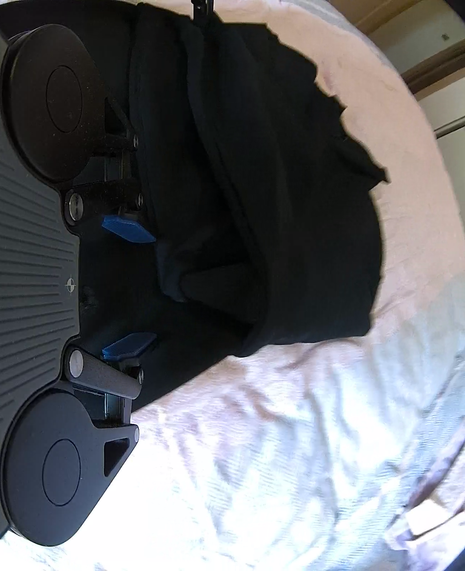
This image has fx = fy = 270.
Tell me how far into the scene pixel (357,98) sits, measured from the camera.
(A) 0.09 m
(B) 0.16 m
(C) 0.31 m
(C)
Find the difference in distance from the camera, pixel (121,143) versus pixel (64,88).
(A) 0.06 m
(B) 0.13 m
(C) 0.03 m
(C)
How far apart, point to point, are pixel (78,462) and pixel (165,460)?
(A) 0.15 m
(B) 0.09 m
(A)
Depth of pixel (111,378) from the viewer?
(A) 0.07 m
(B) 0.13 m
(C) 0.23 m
(A)
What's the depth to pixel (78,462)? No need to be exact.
0.05 m.
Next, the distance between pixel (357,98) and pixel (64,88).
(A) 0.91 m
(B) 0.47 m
(B)
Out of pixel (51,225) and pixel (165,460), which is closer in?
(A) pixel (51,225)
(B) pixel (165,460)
(A)
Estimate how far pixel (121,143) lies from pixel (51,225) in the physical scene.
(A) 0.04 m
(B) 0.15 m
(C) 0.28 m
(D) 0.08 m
(A)
